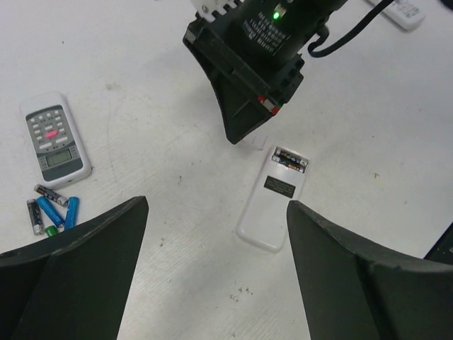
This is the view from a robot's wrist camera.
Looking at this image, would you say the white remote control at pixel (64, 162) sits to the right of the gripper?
no
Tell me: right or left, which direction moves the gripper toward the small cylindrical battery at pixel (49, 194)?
left
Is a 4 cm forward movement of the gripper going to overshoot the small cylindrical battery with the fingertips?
no
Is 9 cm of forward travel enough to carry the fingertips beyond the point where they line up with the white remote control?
no
